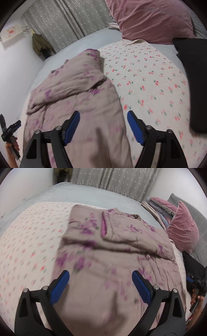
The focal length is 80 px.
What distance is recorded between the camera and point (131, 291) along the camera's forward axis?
167 mm

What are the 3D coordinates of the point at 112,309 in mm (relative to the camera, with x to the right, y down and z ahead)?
(24, 117, 130)

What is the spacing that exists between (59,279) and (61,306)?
0.07 meters

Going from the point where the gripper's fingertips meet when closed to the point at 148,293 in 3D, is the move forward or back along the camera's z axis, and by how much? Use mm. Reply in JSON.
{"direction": "back", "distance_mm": 67}

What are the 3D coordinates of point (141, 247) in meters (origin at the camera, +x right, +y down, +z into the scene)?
(0.136, -0.016, 0.243)

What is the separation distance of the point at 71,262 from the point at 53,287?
10.0 cm

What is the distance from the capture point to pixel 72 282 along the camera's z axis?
0.467ft

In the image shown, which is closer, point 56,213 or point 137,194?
point 56,213

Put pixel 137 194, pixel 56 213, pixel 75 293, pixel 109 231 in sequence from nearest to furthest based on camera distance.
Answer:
pixel 75 293, pixel 109 231, pixel 56 213, pixel 137 194

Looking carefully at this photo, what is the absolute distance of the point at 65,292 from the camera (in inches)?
4.99

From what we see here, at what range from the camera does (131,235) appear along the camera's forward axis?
24.0cm

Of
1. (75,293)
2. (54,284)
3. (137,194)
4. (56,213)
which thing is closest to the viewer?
(54,284)

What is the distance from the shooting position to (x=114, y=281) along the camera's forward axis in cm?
17.2

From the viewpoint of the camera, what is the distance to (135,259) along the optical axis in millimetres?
236

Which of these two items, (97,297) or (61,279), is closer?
(61,279)

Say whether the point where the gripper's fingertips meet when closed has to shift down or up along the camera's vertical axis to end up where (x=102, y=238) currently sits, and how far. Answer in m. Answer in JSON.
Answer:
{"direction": "up", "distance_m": 0.071}

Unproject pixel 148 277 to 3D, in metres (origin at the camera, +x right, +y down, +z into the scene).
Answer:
(0.147, 0.077, 0.207)

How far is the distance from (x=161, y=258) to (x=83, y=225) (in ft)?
1.09

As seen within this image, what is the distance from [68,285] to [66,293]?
1.7cm

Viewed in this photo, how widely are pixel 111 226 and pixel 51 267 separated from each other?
21.6 cm

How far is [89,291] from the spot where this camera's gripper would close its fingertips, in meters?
0.05

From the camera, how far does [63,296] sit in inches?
4.77

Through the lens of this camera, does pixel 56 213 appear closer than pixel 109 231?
No

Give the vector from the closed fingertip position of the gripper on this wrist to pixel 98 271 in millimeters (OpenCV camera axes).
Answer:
(-5, 8, 41)

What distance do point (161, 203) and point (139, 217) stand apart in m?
0.66

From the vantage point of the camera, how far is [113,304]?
139mm

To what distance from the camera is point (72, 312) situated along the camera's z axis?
10.8 cm
